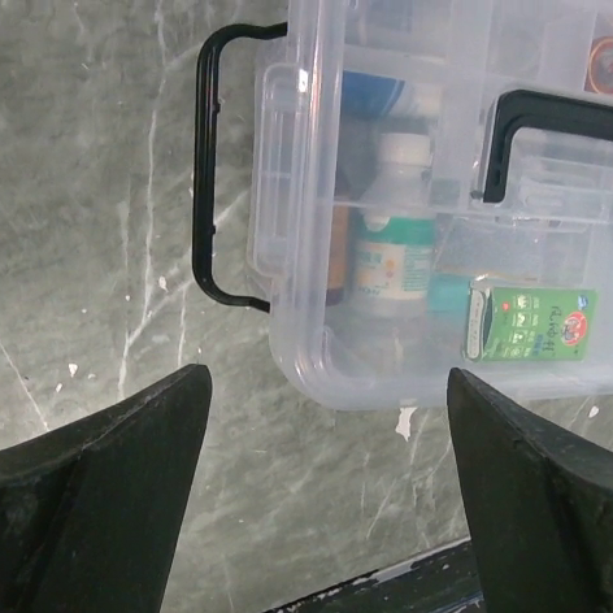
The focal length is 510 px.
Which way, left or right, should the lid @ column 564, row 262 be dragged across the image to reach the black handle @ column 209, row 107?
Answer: Left.
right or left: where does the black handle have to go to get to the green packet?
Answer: Right.
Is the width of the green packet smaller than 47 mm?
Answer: Yes.
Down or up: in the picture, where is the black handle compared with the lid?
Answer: Up.
